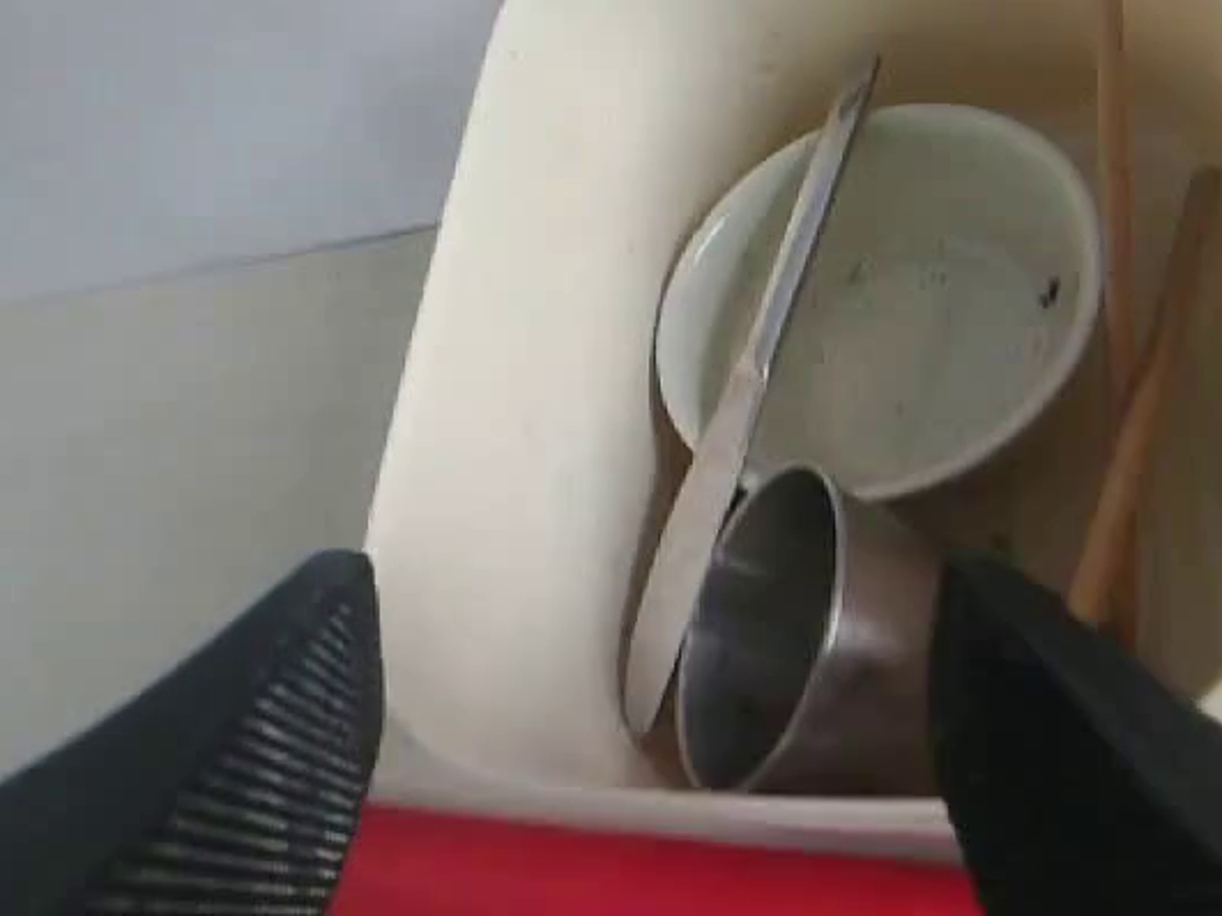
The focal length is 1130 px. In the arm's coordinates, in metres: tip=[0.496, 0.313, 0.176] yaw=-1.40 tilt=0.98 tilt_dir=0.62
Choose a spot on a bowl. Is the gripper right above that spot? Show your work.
Bowl: at (887, 304)
Spot straight below the gripper: (1088, 800)
Gap right in the image ≈ -0.038 m
Gap up in the image ≈ 0.146 m
Image right, in the arm's axes = (cos(yaw), sin(yaw)) = (cos(-1.40), sin(-1.40)) = (0.170, -0.985)
Image up, in the arm's axes = (-sin(yaw), cos(yaw)) = (0.985, 0.170)
Move = gap right × image right + gap up × image up = -0.038 × (0.170, -0.985) + 0.146 × (0.985, 0.170) = (0.137, 0.062) m
Target = tip + move = (0.496, 0.313) + (0.137, 0.062) = (0.633, 0.375) m
Length of the move = √(0.137² + 0.062²) = 0.150 m
Lined up (within 0.02 m)? 0.150 ≥ 0.02, so no
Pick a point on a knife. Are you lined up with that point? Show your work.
Knife: at (749, 410)
Spot straight below the gripper: (1088, 800)
Gap right in the image ≈ -0.073 m
Gap up in the image ≈ 0.105 m
Image right, in the arm's axes = (cos(yaw), sin(yaw)) = (cos(-1.40), sin(-1.40)) = (0.170, -0.985)
Image up, in the arm's axes = (-sin(yaw), cos(yaw)) = (0.985, 0.170)
Move = gap right × image right + gap up × image up = -0.073 × (0.170, -0.985) + 0.105 × (0.985, 0.170) = (0.091, 0.090) m
Target = tip + move = (0.496, 0.313) + (0.091, 0.090) = (0.587, 0.403) m
Length of the move = √(0.091² + 0.090²) = 0.128 m
Lined up (within 0.02 m)? 0.128 ≥ 0.02, so no
